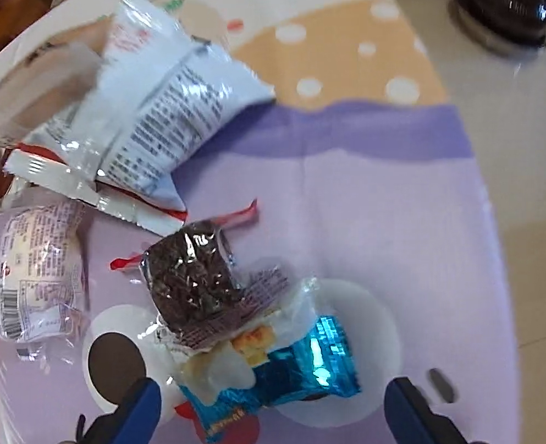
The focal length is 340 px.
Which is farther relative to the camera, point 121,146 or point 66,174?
point 66,174

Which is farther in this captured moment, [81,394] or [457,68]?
[457,68]

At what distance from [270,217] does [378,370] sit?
83 mm

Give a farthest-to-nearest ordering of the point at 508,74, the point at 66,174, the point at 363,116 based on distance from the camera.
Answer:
the point at 508,74
the point at 363,116
the point at 66,174

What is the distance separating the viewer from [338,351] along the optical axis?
122 mm

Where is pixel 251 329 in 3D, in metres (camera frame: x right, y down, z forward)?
(-0.008, 0.040, 0.123)

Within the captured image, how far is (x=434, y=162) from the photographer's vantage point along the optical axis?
14.6 centimetres

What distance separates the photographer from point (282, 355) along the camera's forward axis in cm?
11.7

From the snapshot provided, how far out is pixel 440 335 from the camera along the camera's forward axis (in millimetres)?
129

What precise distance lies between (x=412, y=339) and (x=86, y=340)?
168 millimetres

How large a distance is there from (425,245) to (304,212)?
57 millimetres

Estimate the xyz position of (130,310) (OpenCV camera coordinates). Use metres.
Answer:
(-0.073, 0.042, 0.156)

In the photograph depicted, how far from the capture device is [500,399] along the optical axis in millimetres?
115

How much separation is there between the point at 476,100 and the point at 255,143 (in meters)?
0.981

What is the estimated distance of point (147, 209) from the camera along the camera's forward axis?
0.504 ft

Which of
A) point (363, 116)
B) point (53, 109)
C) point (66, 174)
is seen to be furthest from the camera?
point (363, 116)

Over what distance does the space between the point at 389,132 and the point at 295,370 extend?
0.116m

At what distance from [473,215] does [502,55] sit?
116.3cm

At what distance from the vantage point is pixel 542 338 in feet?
2.182

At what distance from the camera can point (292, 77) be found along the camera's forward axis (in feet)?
0.552

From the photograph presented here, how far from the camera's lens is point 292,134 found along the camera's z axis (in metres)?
0.160

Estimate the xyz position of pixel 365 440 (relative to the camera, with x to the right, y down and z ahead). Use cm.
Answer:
(4.3, 9.6, 12.3)

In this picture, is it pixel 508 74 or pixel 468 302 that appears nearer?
pixel 468 302
